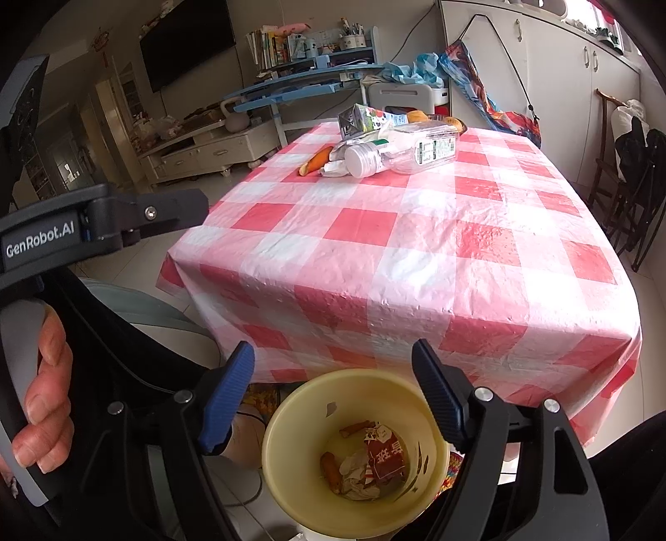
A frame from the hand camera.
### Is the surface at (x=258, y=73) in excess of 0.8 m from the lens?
Yes

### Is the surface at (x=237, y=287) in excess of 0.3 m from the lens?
No

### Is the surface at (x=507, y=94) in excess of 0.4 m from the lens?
Yes

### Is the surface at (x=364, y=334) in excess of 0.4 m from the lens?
No

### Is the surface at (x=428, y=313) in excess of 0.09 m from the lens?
Yes

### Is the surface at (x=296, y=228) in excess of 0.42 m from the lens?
No

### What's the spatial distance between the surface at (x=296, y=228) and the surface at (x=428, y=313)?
About 0.146 m.

